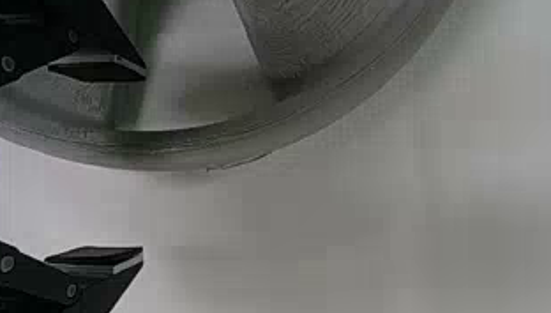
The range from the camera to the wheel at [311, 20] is 17.8 centimetres.
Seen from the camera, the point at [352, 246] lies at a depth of 19.3 centimetres.
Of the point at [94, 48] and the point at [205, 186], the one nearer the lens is the point at [94, 48].
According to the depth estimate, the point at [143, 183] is 20.6 centimetres from the camera.
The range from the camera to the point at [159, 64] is 20.5 centimetres.
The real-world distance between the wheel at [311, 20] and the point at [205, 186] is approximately 9.8 centimetres.
